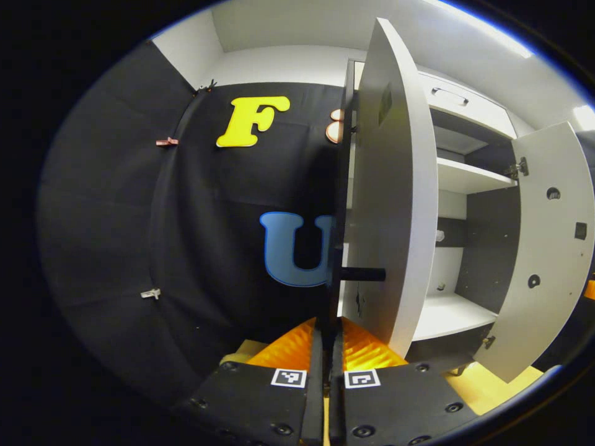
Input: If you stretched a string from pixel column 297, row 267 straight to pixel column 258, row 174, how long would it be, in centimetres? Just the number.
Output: 42.7
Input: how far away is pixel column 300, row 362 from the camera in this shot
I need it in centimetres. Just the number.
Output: 7.4
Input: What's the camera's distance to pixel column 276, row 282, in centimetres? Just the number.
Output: 73.0
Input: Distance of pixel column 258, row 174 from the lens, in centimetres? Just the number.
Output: 73.0
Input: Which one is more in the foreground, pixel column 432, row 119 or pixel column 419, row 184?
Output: pixel column 419, row 184
